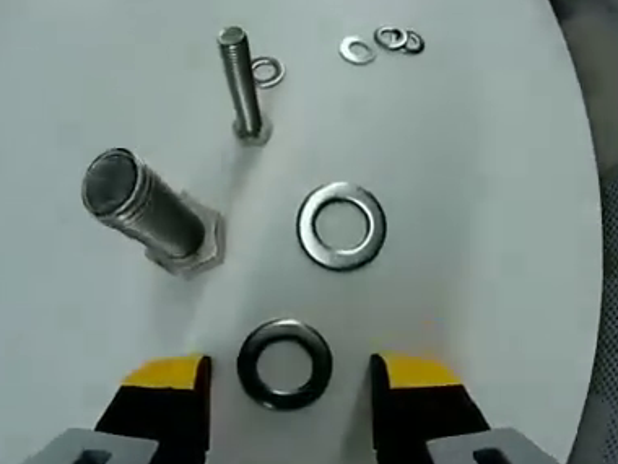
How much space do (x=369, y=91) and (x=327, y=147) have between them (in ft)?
0.126

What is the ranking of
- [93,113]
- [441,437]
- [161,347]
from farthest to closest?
[93,113]
[161,347]
[441,437]

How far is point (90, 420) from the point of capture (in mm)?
116

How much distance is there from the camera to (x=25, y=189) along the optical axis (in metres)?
0.138

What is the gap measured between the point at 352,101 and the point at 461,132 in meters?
0.057

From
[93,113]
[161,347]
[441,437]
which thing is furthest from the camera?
[93,113]

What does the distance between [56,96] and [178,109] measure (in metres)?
0.088

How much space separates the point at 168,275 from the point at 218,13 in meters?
0.150

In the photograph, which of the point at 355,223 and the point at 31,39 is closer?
the point at 355,223

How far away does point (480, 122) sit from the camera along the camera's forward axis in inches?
6.15

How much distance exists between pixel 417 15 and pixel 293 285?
17.2cm

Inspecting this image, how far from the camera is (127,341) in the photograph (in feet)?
0.414

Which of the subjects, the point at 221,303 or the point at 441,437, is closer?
the point at 441,437

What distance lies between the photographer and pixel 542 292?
5.45 inches

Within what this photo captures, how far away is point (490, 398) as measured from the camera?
127mm

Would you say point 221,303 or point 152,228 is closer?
point 152,228

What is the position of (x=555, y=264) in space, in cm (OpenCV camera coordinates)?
(12.5, 1.9, 14.2)

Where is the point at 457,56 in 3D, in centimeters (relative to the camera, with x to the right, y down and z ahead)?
(8.8, -9.9, 16.6)

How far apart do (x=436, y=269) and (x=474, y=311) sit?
26 millimetres

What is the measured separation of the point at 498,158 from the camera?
152 mm

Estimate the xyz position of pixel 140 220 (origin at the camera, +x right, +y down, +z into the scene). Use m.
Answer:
(-0.044, -0.002, 0.082)

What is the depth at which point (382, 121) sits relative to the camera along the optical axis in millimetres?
153

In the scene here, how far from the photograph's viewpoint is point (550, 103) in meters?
0.163
